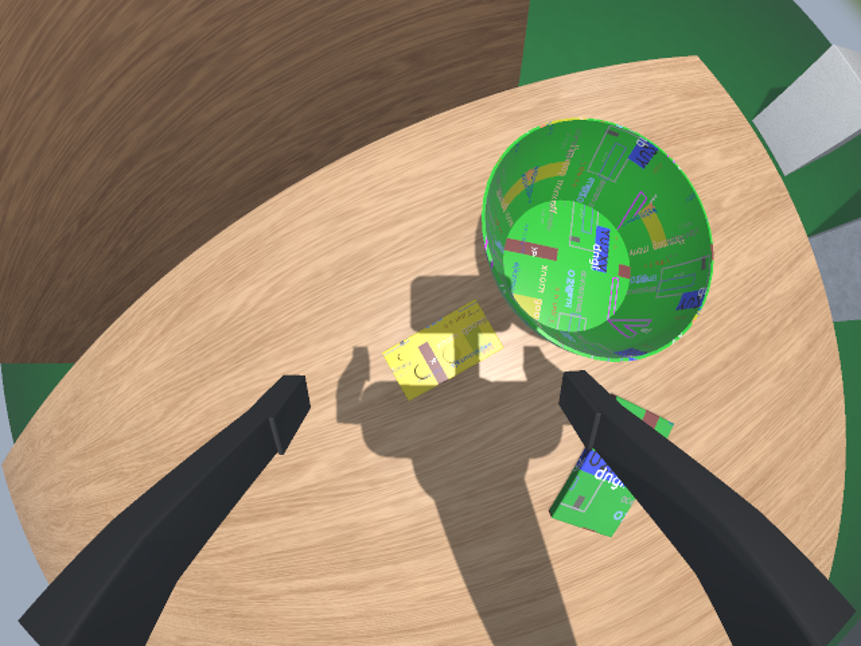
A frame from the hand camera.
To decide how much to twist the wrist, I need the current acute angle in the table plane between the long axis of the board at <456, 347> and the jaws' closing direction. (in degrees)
29
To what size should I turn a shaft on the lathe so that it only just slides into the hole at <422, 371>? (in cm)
1.0
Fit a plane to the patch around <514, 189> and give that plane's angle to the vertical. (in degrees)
12
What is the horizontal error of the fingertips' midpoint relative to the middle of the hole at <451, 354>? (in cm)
1.2
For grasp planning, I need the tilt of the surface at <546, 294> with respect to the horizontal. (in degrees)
0
